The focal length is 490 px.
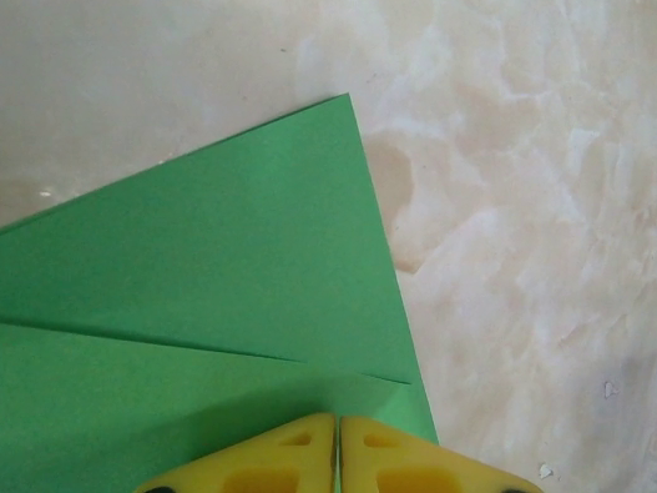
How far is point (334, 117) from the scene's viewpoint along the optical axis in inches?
3.38

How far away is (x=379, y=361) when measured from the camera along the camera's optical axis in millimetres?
101

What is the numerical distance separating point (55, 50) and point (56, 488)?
0.057m

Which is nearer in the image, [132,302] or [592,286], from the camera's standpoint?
[132,302]

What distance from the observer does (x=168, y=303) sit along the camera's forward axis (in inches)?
2.82

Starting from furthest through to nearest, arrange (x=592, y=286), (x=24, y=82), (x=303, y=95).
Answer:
(x=592, y=286), (x=303, y=95), (x=24, y=82)

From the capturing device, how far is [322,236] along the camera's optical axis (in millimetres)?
87

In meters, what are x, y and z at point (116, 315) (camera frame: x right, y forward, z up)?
(-0.029, 0.067, -0.009)

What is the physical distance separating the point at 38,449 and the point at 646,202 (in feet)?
0.701

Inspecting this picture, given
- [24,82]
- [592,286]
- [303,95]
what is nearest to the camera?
[24,82]

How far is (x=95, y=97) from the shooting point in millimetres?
63

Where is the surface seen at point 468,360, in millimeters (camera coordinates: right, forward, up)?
(36, 124, -29)

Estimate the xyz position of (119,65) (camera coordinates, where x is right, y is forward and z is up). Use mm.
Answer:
(-27, 64, 23)

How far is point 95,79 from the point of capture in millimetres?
63

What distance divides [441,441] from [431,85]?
0.277 feet

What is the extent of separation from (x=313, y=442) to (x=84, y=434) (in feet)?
0.110

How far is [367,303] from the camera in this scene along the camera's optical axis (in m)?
0.097

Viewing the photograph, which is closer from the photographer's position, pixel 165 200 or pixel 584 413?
pixel 165 200

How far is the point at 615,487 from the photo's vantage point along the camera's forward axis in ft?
0.695

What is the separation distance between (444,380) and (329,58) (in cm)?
7.8

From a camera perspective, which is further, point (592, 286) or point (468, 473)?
point (592, 286)

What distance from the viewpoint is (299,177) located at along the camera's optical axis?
83 mm

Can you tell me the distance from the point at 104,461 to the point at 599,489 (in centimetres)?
20.6
